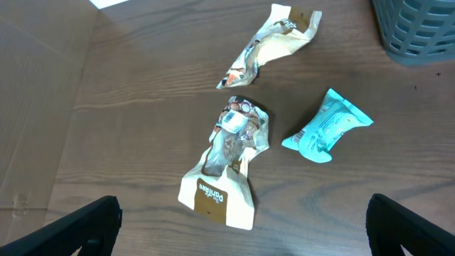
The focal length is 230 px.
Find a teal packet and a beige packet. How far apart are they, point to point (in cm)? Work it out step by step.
Teal packet: at (338, 116), depth: about 34.8 cm
Beige packet: at (215, 192), depth: about 37.6 cm
Difference in the image plane: about 22.3 cm
Depth difference = 37.6 - 34.8 = 2.8 cm
Distance = sqrt(difference in the image plane^2 + depth difference^2) = sqrt(22.3^2 + 2.8^2) = 22.5 cm
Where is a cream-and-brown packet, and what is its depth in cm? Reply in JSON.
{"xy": [286, 32], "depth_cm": 40.6}
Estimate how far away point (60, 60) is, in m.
0.600
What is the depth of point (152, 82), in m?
0.554
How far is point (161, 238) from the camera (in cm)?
42.8
